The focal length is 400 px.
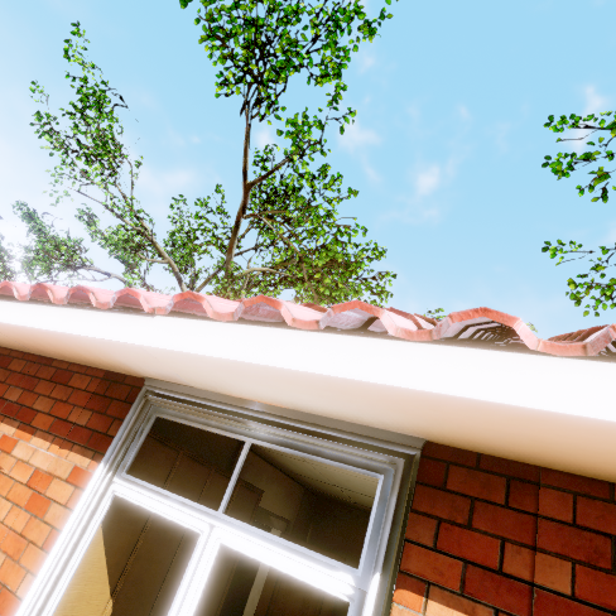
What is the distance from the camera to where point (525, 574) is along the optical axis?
1.59 meters

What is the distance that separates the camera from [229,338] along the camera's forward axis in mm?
2035

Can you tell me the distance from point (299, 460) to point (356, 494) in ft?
3.86

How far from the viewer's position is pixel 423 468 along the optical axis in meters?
1.95

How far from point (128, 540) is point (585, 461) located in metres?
2.94

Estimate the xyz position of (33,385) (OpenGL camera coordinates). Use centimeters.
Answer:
(-242, -69, -344)

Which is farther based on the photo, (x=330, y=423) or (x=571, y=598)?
(x=330, y=423)

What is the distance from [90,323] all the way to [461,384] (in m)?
2.25

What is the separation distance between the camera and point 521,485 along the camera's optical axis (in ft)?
5.81

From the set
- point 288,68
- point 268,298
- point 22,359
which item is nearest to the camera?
point 268,298

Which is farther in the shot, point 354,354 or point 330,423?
point 330,423

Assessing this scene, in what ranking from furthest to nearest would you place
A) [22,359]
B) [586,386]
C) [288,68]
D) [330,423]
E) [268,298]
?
[288,68], [22,359], [330,423], [268,298], [586,386]

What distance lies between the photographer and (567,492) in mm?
1701

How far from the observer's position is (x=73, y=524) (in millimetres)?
2455

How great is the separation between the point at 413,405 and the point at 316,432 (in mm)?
747

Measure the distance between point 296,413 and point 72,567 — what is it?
164 centimetres

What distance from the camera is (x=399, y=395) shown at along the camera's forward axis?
1.64m

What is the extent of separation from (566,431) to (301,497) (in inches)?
210

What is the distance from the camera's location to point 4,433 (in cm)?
321

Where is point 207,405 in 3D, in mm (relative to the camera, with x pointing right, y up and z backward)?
(-665, -649, -2623)

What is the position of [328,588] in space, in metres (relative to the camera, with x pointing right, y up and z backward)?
(0.09, -1.29, -1.82)

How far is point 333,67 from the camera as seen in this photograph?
10230 millimetres

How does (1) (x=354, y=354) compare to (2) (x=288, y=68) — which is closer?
(1) (x=354, y=354)
